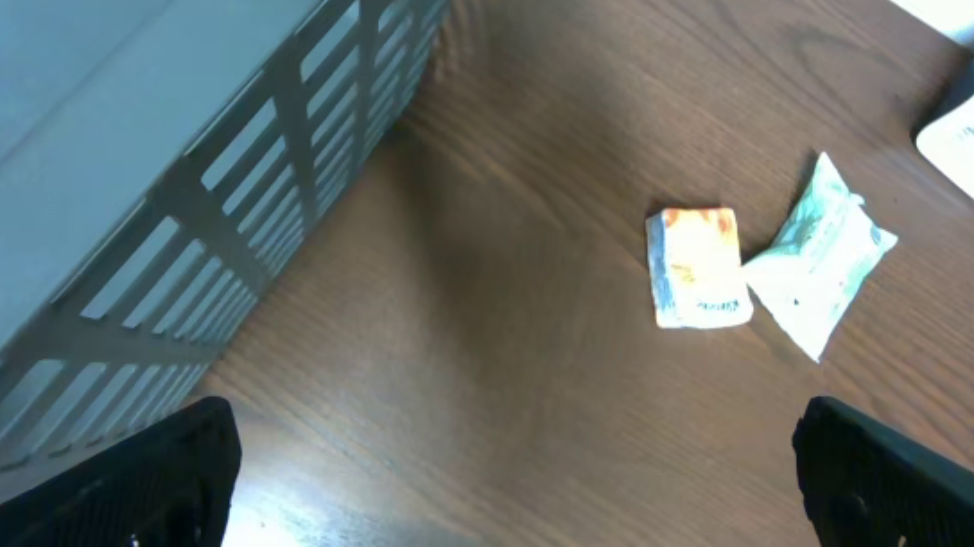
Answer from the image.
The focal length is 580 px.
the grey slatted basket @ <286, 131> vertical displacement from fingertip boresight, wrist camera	2 cm up
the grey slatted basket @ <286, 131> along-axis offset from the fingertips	9 cm
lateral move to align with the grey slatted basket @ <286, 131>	7 cm to the left
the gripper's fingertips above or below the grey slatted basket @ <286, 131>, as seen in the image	below
